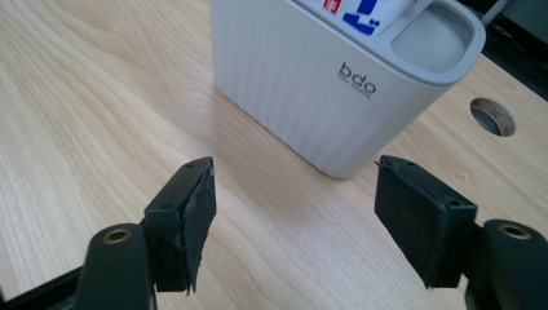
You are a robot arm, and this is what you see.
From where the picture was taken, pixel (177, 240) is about 2.6 inches away.
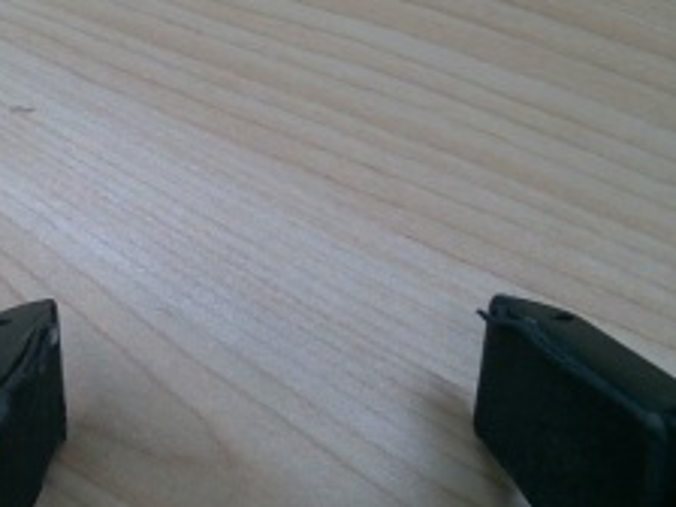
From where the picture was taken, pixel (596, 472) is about 2.9 inches away.
